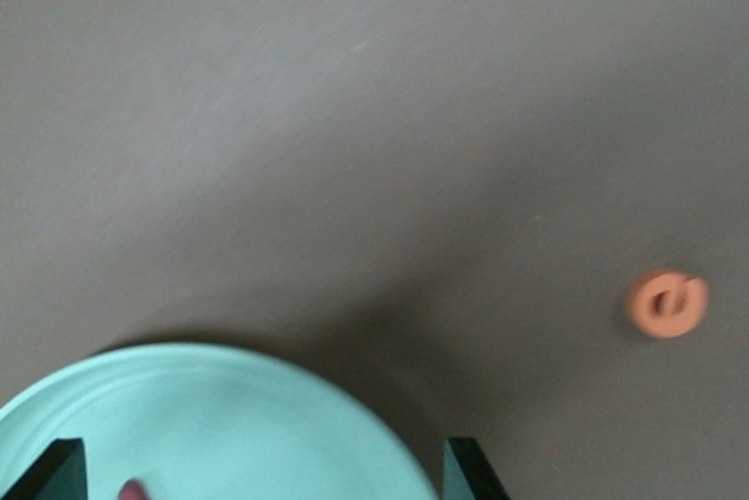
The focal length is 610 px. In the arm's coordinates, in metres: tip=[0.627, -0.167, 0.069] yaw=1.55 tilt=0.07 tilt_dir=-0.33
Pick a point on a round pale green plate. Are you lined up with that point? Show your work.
Round pale green plate: pixel (317, 467)
Going straight down, the gripper lands at: (279, 376)
Error right in the image ≈ 0.012 m
Error up in the image ≈ -0.043 m
Image right, in the arm's axes = (cos(yaw), sin(yaw)) = (cos(1.55), sin(1.55)) = (0.021, 1.000)
Image up, in the arm's axes = (-sin(yaw), cos(yaw)) = (-1.000, 0.021)
Move = error right × image right + error up × image up = 0.012 × (0.021, 1.000) + (-0.043) × (-1.000, 0.021) = (0.043, 0.011) m
New position = tip + move = (0.627, -0.167) + (0.043, 0.011) = (0.670, -0.156) m
Length of the move = √(0.043² + 0.011²) = 0.044 m
Lined up (within 0.02 m)? 0.044 ≥ 0.02, so no
